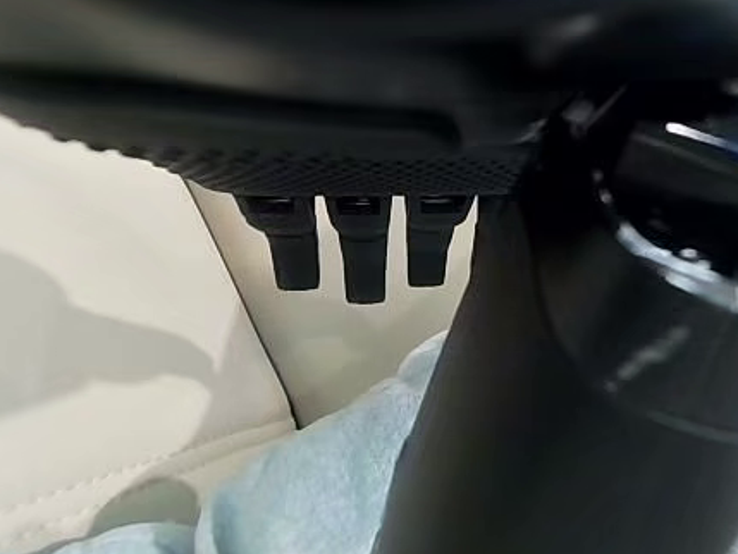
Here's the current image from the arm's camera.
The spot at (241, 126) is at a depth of 63 millimeters.
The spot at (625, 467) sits 61 millimeters from the camera.
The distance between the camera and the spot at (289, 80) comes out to 56 millimeters.
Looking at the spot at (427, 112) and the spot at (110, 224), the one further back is the spot at (110, 224).
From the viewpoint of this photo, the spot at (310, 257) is 142 millimeters away.
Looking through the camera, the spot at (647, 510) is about 62 millimeters away.
